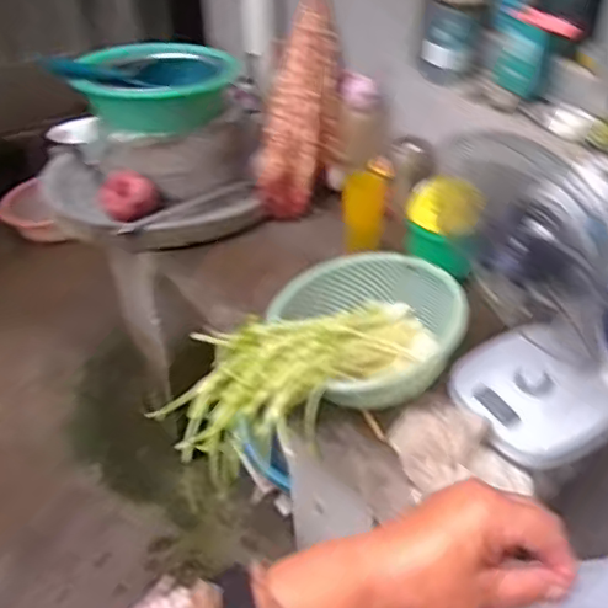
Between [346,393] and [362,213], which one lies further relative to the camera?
[362,213]

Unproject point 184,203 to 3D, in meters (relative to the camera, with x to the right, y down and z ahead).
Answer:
(-0.246, -0.216, 1.536)

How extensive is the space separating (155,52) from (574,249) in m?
1.131

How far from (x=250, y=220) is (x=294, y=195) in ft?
0.375

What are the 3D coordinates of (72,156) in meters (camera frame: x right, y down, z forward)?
(-0.525, -0.347, 1.709)

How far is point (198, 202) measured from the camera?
1.549m

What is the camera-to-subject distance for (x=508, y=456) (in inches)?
39.20

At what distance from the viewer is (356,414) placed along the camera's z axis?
3.548ft

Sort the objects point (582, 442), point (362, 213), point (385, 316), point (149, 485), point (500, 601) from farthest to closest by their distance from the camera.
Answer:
point (149, 485), point (362, 213), point (385, 316), point (582, 442), point (500, 601)

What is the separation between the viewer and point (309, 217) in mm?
1618

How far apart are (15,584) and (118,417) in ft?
1.378

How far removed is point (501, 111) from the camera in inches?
49.70

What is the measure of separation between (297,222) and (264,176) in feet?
0.451

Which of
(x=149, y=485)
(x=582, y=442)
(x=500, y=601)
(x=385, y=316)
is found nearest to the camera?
(x=500, y=601)

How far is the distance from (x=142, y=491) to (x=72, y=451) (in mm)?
206

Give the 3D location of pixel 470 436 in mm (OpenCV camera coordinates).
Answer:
(232, 179, 995)

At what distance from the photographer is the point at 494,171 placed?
3.010 ft

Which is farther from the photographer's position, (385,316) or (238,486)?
(385,316)

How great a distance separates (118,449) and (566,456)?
1.300 meters

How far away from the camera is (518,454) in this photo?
0.999m

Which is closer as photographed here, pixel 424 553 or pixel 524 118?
pixel 424 553

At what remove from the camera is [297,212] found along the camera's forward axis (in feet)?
5.244

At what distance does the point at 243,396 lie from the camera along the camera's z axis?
0.991m
